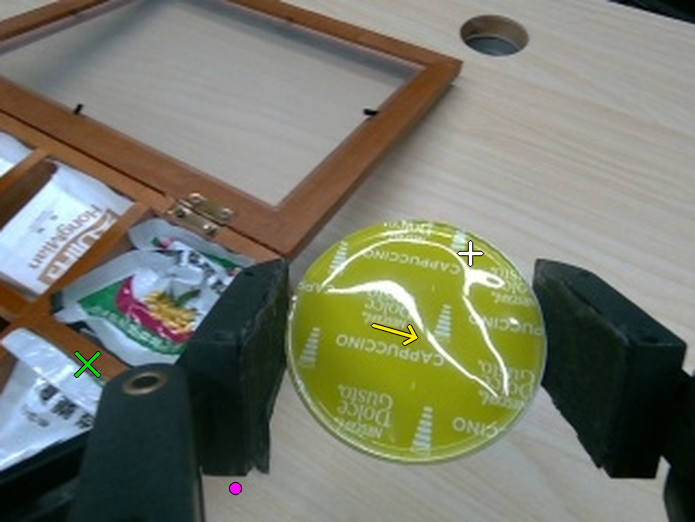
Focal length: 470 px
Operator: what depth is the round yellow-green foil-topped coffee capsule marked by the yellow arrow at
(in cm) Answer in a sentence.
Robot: I'd say 8.2 centimetres.
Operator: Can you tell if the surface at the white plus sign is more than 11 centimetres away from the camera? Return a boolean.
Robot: False
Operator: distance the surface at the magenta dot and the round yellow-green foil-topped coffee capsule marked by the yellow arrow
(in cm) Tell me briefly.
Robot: Just about 14.6 centimetres.
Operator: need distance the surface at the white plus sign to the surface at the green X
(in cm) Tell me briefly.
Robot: ~14.4 centimetres
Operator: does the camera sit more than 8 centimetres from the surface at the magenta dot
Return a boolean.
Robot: True
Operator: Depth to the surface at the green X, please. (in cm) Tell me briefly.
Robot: About 16.8 centimetres from the camera.
